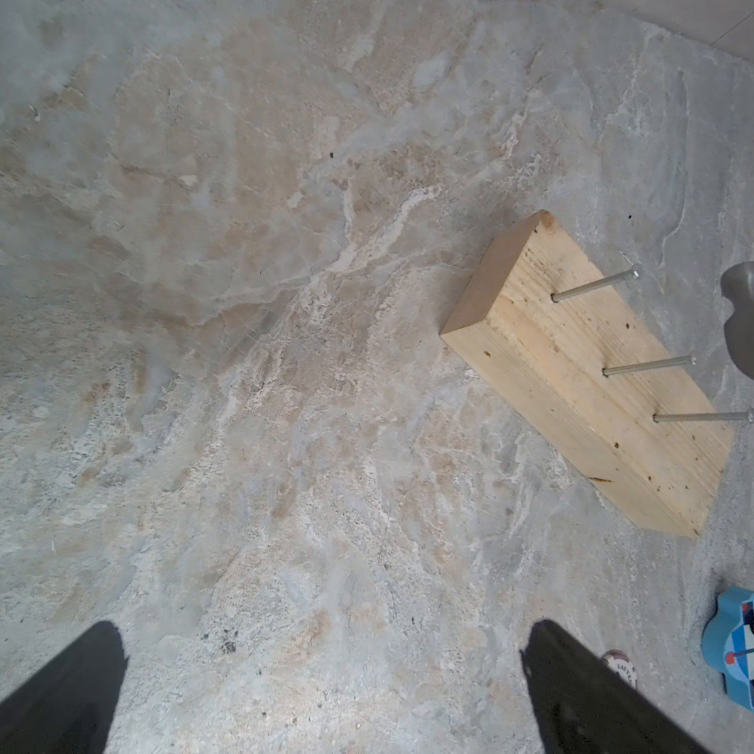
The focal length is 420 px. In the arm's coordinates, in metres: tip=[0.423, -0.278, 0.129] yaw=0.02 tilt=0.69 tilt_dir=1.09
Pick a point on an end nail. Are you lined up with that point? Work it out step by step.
End nail: at (699, 416)
Where the gripper would land if lowered vertically: (239, 538)
Offset right in the picture ≈ 0.276 m
Offset up in the picture ≈ 0.055 m
Picture right, in the arm's axes = (cos(yaw), sin(yaw)) = (cos(0.02), sin(0.02)) = (1.000, 0.020)
Picture up, in the arm's axes = (-sin(yaw), cos(yaw)) = (-0.020, 1.000)
Move = offset right × picture right + offset up × picture up = 0.276 × (1.000, 0.020) + 0.055 × (-0.020, 1.000) = (0.275, 0.061) m
New position = tip + move = (0.423, -0.278) + (0.275, 0.061) = (0.698, -0.217) m
Distance to move = √(0.275² + 0.061²) = 0.282 m
Lined up (within 0.02 m)? 0.282 ≥ 0.02, so no
